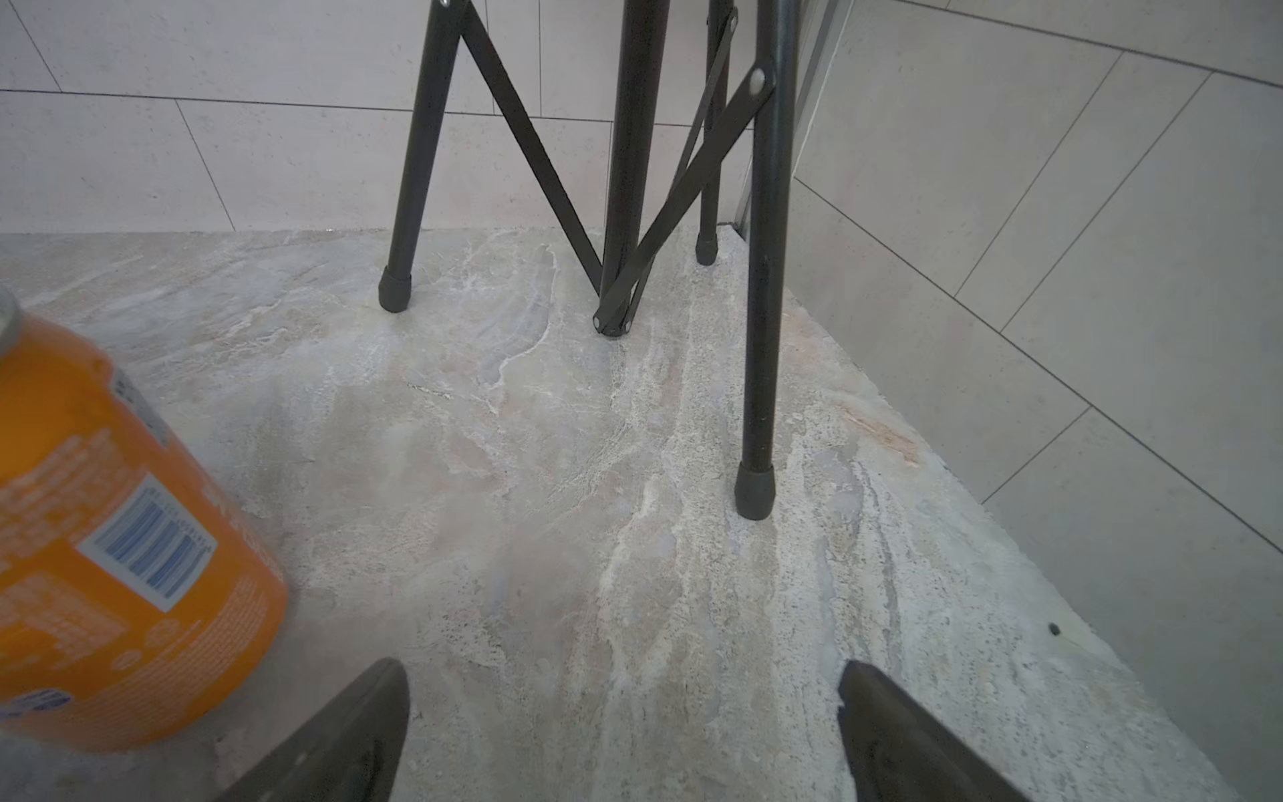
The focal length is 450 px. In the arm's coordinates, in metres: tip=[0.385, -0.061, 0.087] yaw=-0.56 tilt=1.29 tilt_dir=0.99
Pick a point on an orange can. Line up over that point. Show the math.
Orange can: pixel (140, 577)
Spot straight below the gripper: (604, 773)
Offset right in the image ≈ -0.118 m
Offset up in the image ≈ 0.021 m
Image right, in the arm's axes = (cos(yaw), sin(yaw)) = (cos(-0.56), sin(-0.56)) = (0.847, -0.531)
Image up, in the arm's axes = (-sin(yaw), cos(yaw)) = (0.531, 0.847)
Move = offset right × image right + offset up × image up = -0.118 × (0.847, -0.531) + 0.021 × (0.531, 0.847) = (-0.089, 0.080) m
New position = tip + move = (0.385, -0.061) + (-0.089, 0.080) = (0.296, 0.019) m
Distance to move = √((-0.089)² + 0.080²) = 0.120 m
Lined up before moving (within 0.02 m)? 0.120 ≥ 0.02, so no
